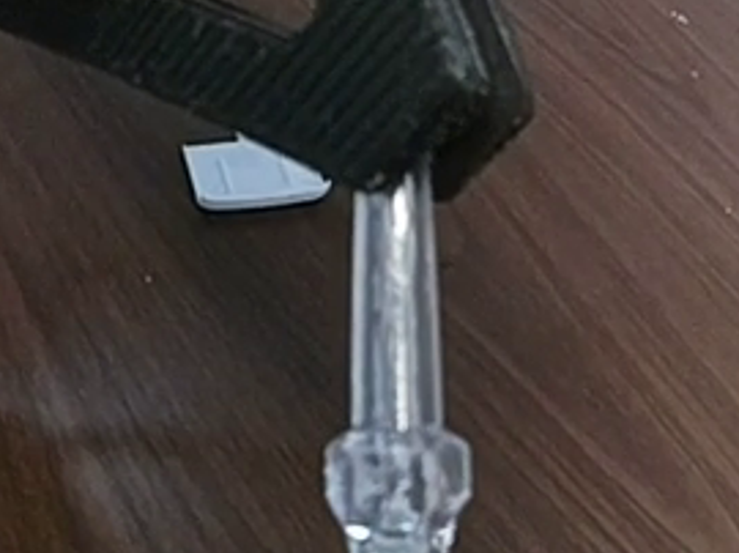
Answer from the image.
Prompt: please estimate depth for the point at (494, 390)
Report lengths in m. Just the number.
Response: 0.311

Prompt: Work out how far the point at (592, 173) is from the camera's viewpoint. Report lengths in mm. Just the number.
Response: 399

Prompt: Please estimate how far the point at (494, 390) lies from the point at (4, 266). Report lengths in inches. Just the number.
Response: 6.7

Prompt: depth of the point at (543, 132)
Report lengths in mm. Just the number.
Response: 408

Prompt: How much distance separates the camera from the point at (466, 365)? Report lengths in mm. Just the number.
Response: 314

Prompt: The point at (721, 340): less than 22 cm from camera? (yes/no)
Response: no

